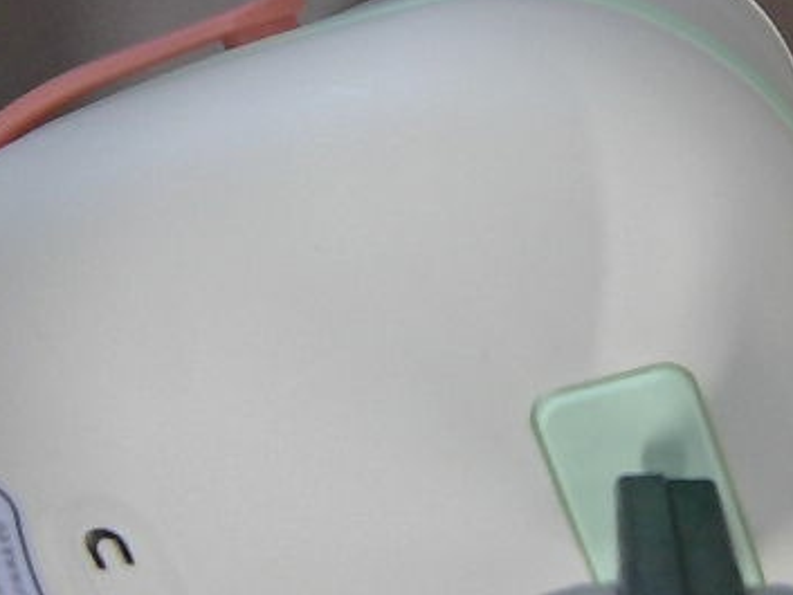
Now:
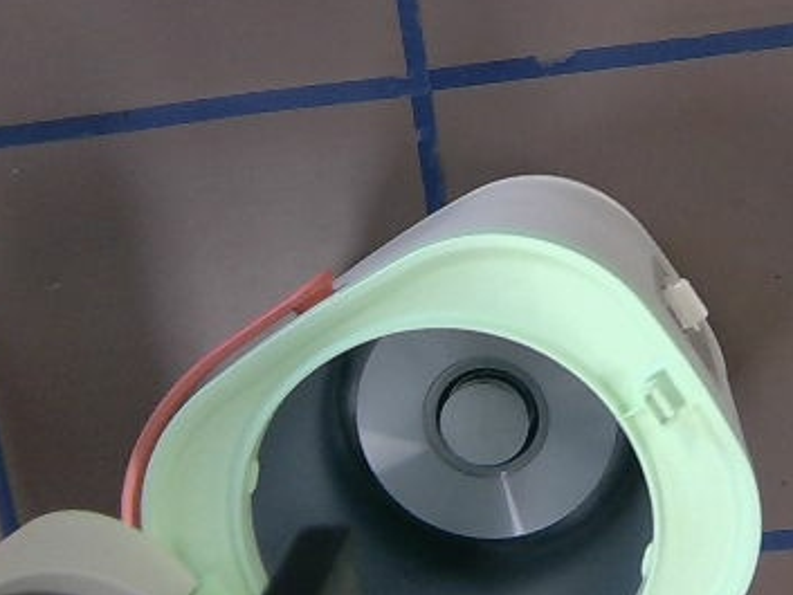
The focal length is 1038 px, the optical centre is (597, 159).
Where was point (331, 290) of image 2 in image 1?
[291, 24]
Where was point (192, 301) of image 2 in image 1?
out of view
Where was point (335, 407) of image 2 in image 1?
hidden
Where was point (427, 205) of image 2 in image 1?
out of view
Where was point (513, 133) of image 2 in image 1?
out of view
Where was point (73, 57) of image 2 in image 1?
out of view
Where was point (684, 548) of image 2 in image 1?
out of view
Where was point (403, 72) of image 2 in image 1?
out of view
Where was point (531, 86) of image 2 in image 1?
out of view
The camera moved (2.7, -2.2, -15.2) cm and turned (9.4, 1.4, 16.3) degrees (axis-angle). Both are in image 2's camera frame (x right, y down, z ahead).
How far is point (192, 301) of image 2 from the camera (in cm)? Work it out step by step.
Match in image 1: out of view, so can't triangulate
Depth ≈ 49.8 cm
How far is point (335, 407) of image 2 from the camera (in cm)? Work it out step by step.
Match in image 1: hidden, so can't triangulate
Depth ≈ 43.6 cm
